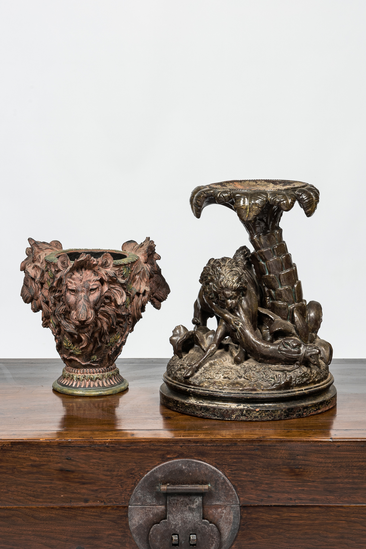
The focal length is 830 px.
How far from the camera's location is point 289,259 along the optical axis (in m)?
2.55

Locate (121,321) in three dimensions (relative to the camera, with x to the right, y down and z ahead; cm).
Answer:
(-19, 14, 256)

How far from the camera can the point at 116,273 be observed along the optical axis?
253cm

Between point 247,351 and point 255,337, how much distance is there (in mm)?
50

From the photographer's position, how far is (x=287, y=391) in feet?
7.86

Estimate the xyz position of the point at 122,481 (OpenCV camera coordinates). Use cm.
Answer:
(-17, 57, 229)

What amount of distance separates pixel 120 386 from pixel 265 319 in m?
0.53

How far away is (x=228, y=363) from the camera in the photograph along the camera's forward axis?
2.45m

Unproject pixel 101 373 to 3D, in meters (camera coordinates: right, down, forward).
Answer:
(-0.26, 0.32, 2.65)

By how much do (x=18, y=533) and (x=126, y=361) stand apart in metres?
0.88

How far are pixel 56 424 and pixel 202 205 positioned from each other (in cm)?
78

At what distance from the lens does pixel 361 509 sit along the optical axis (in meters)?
2.29

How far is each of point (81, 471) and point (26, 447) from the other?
163 mm

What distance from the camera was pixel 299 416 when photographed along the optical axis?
2432 mm

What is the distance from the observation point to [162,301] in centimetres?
277

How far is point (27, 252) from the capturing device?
2723mm

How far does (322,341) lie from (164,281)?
56 centimetres

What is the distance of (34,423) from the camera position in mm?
2402
